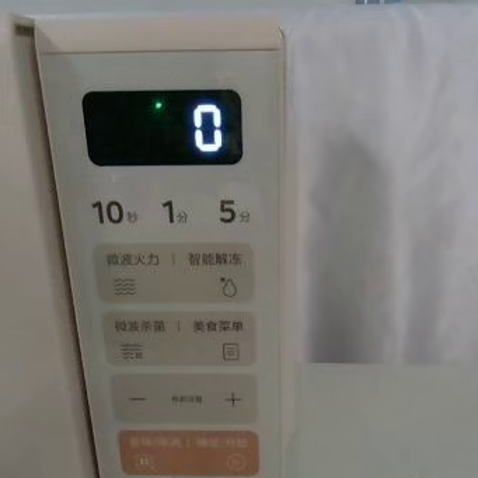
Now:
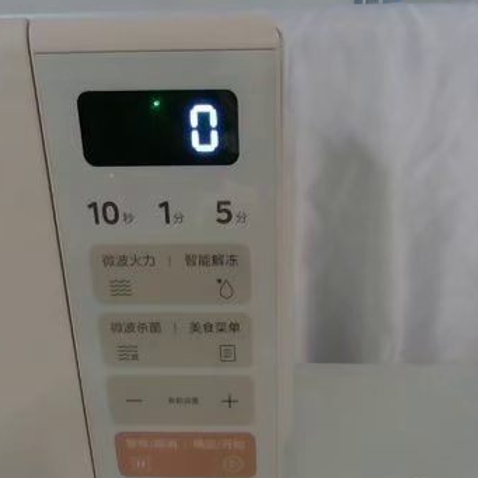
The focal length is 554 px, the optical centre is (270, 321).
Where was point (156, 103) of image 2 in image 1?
[159, 103]
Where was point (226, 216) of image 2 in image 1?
[230, 215]
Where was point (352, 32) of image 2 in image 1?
[354, 33]
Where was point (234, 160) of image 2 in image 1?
[238, 160]
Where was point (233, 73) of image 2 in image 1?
[236, 73]
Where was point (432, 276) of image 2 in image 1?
[433, 276]
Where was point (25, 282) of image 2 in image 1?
[30, 281]
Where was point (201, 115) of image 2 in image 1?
[205, 115]
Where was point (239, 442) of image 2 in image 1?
[242, 440]
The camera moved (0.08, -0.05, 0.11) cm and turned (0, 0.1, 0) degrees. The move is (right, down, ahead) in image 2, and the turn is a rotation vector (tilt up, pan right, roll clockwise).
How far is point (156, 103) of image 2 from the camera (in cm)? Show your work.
Same point in image 1: (159, 103)
Lens distortion: small
Without the rotation = (159, 103) rotated by (0, -0.1, 0) degrees = (158, 103)
Parallax in x = 158 − 156 = 2 px, too small to triangulate
Estimated depth ≈ 17.8 cm
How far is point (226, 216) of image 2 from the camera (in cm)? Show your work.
Same point in image 1: (230, 215)
Lens distortion: small
Without the rotation = (230, 215) rotated by (0, -0.1, 0) degrees = (229, 215)
Parallax in x = 229 − 226 = 3 px, too small to triangulate
Estimated depth ≈ 19.3 cm
